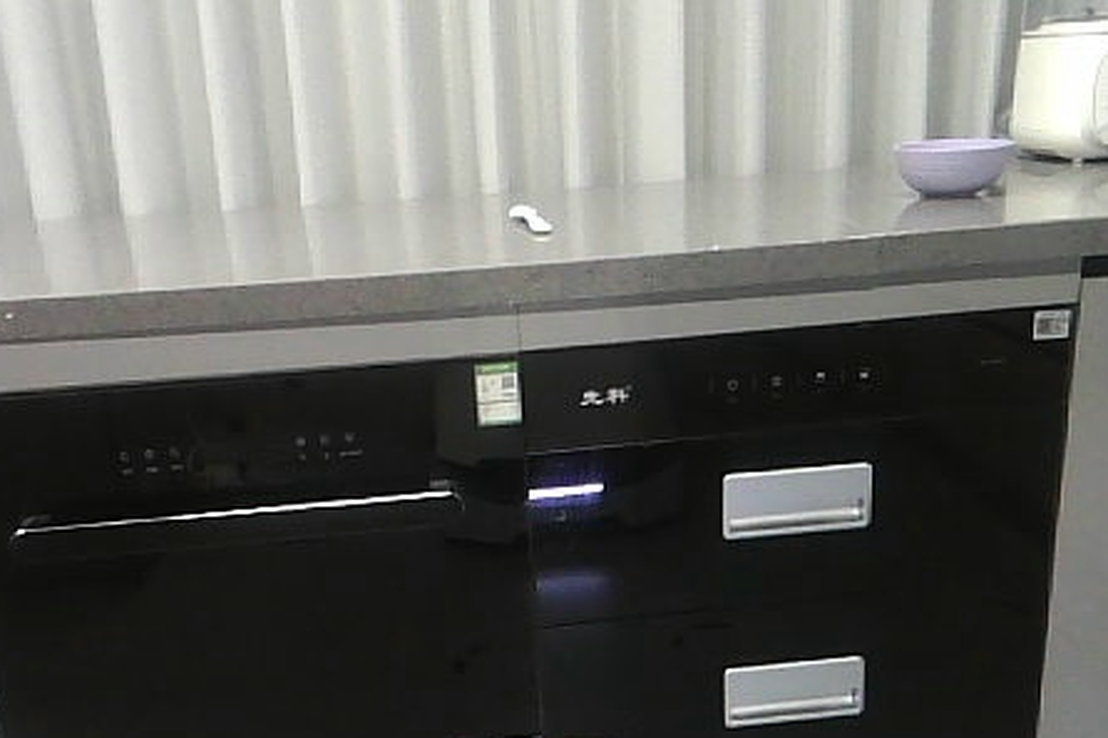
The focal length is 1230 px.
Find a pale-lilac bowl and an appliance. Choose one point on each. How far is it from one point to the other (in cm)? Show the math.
Pale-lilac bowl: pixel (947, 162), depth ≈ 139.5 cm
Appliance: pixel (1106, 73), depth ≈ 160.8 cm
Difference in the image plane ≈ 32.7 cm
Depth difference = 160.8 - 139.5 = 21.3 cm
Total distance = √(difference in the image plane² + depth difference²) = √(32.7² + 21.3²) = 39.0 cm
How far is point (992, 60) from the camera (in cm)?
180.1
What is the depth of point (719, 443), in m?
1.289
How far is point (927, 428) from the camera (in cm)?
132.6
